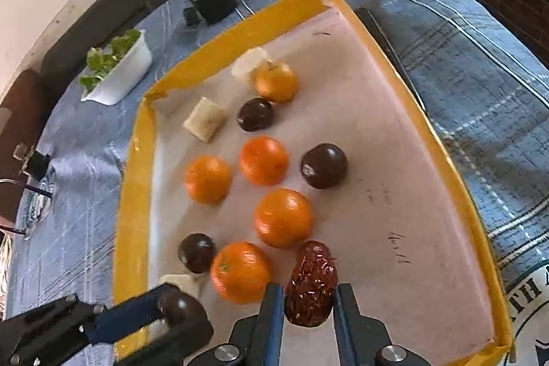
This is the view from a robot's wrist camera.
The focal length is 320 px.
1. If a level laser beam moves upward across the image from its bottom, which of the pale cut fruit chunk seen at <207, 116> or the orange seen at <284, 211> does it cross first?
the orange
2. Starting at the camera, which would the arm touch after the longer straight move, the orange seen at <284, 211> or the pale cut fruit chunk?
the pale cut fruit chunk
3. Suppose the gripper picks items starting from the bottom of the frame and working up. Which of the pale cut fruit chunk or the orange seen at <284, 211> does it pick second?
the pale cut fruit chunk
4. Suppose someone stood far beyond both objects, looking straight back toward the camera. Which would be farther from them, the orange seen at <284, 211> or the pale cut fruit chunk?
the orange
